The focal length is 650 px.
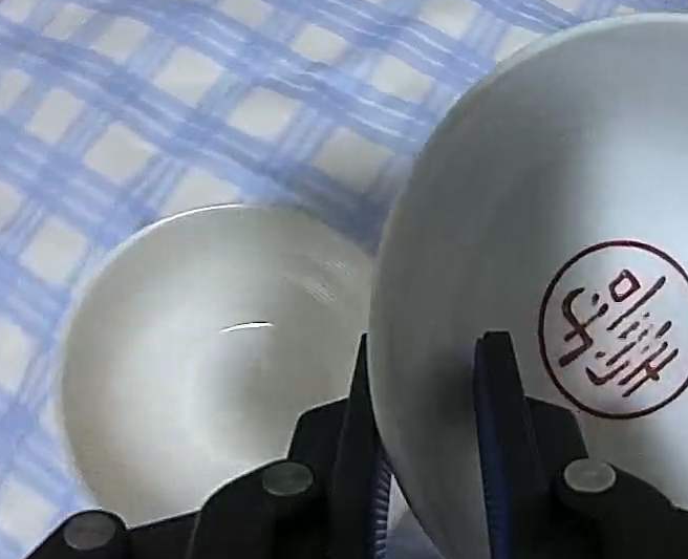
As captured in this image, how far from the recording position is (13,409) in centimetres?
27.4

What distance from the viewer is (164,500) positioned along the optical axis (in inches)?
9.10

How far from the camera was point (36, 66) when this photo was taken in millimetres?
333

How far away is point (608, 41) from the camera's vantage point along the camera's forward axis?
0.107m

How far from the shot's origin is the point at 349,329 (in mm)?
257

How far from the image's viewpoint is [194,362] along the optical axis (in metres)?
0.254

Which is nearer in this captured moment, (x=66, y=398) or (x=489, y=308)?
(x=489, y=308)

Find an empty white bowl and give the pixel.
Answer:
(206, 344)

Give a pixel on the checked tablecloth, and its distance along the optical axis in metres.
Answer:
(132, 8), 0.343 metres

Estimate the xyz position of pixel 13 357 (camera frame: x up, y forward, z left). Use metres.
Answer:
(-0.041, 0.280, 0.159)

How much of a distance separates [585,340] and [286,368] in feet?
0.478

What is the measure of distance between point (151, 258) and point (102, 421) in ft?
0.209

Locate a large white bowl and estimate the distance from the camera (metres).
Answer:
(654, 155), 0.129 metres

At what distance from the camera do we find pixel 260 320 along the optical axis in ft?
0.856

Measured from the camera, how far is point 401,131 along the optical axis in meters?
0.316

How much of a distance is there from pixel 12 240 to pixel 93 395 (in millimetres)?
119

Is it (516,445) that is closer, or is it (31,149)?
(516,445)

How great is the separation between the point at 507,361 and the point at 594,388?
42mm

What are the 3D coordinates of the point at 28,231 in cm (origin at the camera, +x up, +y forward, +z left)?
(1.9, 29.7, 15.9)
